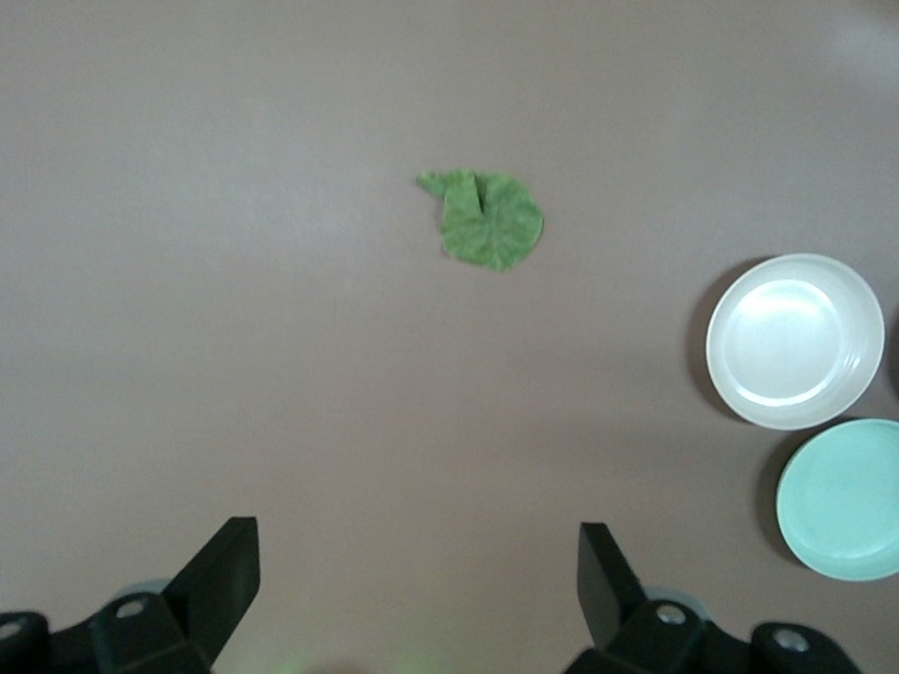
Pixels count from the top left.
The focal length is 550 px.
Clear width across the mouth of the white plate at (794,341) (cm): 18.3
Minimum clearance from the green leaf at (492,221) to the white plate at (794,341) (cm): 21.5
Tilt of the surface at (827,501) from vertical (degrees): 89
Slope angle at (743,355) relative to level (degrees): 1
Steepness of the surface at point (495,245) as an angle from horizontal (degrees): 6
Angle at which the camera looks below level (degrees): 83
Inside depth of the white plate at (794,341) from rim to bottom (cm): 1.2
